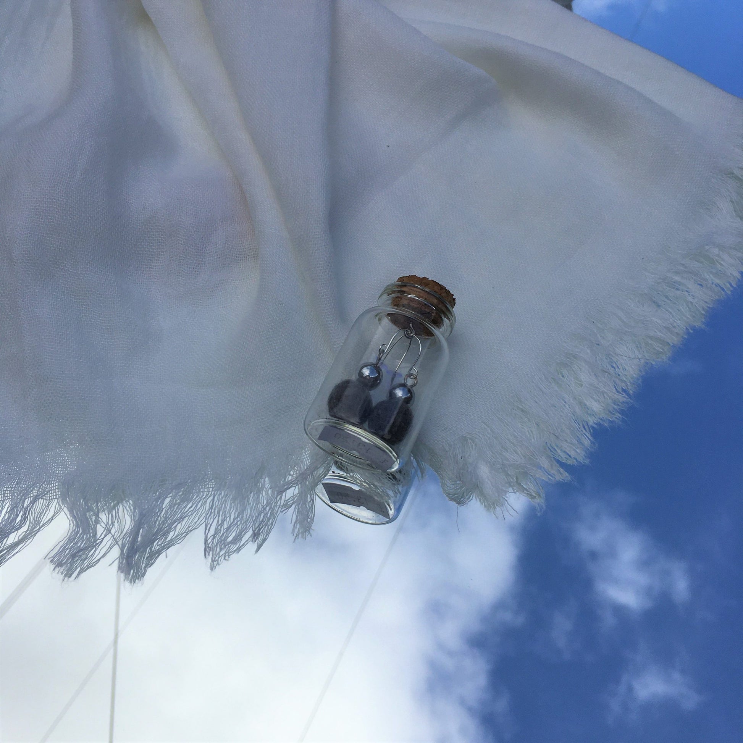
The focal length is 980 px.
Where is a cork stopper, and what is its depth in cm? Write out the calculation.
Pixel: (422, 303)
Endpoints: (391, 302), (453, 305)
Span in pixels = sqrt((453 - 391)**2 + (305 - 302)**2) = 62 px
True span ~ 1.7 cm
Depth = focal length * true span / span in pixels = 980 * 1.7 / 62 = 26.9 cm
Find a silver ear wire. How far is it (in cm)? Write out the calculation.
Pixel: (391, 345)
Endpoints: (397, 330), (411, 386)
Span in pixels = sqrt((411 - 397)**2 + (386 - 330)**2) = 58 px
True span ~ 1.7 cm
Depth = focal length * true span / span in pixels = 980 * 1.7 / 58 = 28.7 cm
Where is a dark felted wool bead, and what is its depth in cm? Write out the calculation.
Pixel: (350, 401)
Endpoints: (334, 386), (367, 417)
Span in pixels = sqrt((367 - 334)**2 + (417 - 386)**2) = 45 px
True span ~ 1.2 cm
Depth = focal length * true span / span in pixels = 980 * 1.2 / 45 = 26.1 cm
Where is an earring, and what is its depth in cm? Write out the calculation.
Pixel: (396, 402)
Endpoints: (384, 440), (417, 336)
Span in pixels = sqrt((417 - 384)**2 + (440 - 336)**2) = 109 px
True span ~ 3.0 cm
Depth = focal length * true span / span in pixels = 980 * 3.0 / 109 = 27.0 cm
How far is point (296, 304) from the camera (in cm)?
28.7
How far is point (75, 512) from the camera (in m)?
0.272
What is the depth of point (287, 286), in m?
0.287
